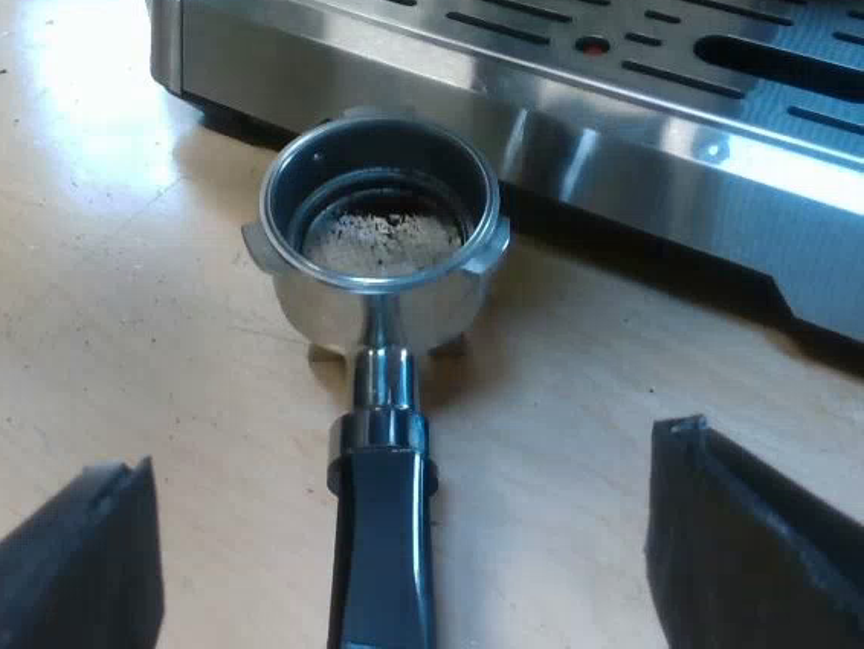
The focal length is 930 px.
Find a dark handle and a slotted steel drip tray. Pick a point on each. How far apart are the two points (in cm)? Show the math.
Dark handle: pixel (383, 487), depth ≈ 20.5 cm
Slotted steel drip tray: pixel (661, 84), depth ≈ 27.2 cm
Difference in the image plane ≈ 13.1 cm
Depth difference = 27.2 − 20.5 = 6.7 cm
Distance = √(difference in the image plane² + depth difference²) = √(13.1² + 6.7²) = 14.7 cm
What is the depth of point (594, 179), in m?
0.274
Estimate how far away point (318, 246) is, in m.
0.245
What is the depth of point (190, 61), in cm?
33.9
